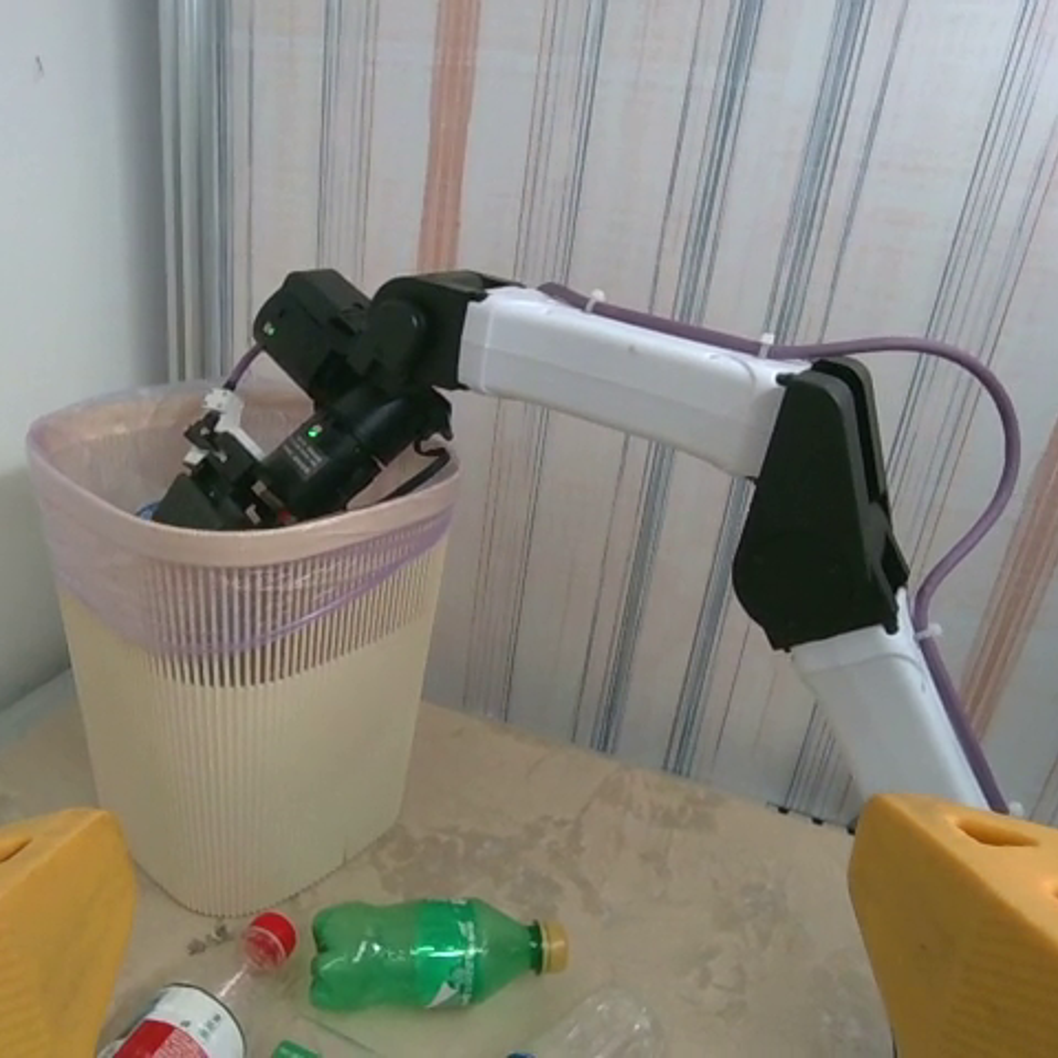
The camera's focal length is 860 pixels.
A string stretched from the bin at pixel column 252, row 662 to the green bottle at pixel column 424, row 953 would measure 20.5 centimeters.
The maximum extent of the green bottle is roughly 15.6 centimeters.
